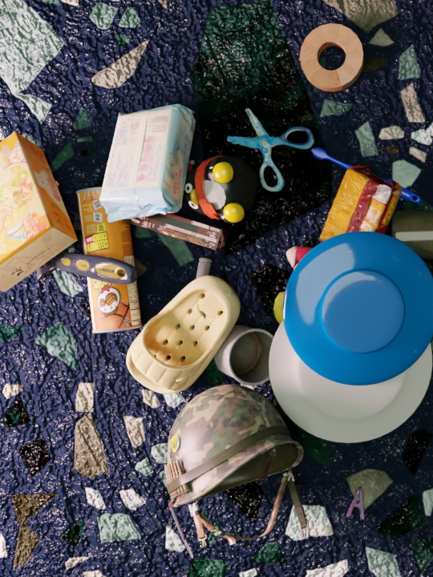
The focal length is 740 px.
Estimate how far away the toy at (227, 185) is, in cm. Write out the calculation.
Edge pixels: (186, 186), (258, 186)
True size parallel to the image plane ≈ 10.8 cm
Size in pixels = 258 - 186 = 72 px
Depth = focal length · true size / size in pixels = 740 · 10.8 / 72 = 111.0 cm
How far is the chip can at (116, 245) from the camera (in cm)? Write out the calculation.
Edge pixels: (100, 187), (116, 331)
True size parallel to the image plane ≈ 22.2 cm
Size in pixels = √((116 - 100)² + (331 - 187)²) = 145 px
Depth = focal length · true size / size in pixels = 740 · 22.2 / 145 = 113.3 cm
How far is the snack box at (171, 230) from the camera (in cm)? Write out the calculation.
Edge pixels: (131, 219), (222, 248)
True size parallel to the image plane ≈ 14.6 cm
Size in pixels = √((222 - 131)² + (248 - 219)²) = 96 px
Depth = focal length · true size / size in pixels = 740 · 14.6 / 96 = 112.5 cm
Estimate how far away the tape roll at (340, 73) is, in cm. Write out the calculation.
Edge pixels: (331, 23), (331, 92)
True size parallel to the image plane ≈ 10.3 cm
Size in pixels = 92 - 23 = 69 px
Depth = focal length · true size / size in pixels = 740 · 10.3 / 69 = 110.5 cm
